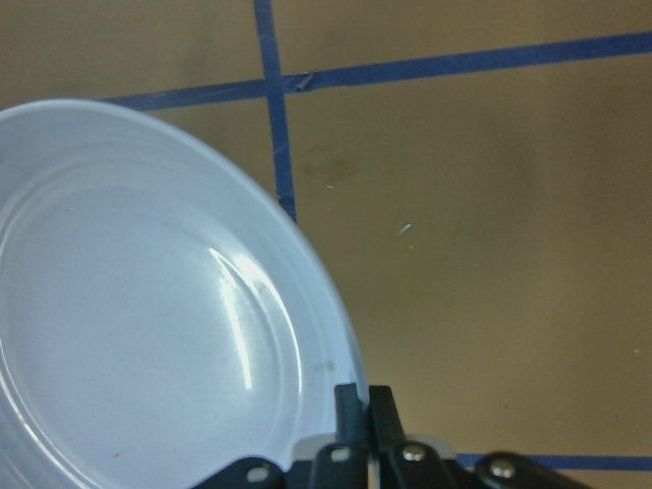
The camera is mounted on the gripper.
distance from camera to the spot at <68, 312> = 0.172 metres.
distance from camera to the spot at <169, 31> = 0.267 metres.
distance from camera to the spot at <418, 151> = 0.262 metres.
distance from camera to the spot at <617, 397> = 0.278 metres.
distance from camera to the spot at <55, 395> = 0.182 metres.
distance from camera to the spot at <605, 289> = 0.264 metres.
